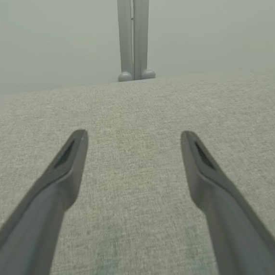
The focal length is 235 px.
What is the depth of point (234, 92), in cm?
27.8
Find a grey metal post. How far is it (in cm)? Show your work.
Pixel: (133, 23)
Edges: (118, 21), (147, 19)
Size in pixels = √((147 - 118)² + (21 - 19)²) = 29 px
Real size ≈ 7.4 cm
Depth = focal length · real size / size in pixels = 235 · 7.4 / 29 = 60.0 cm
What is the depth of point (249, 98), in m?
0.26
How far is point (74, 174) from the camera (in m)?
0.08
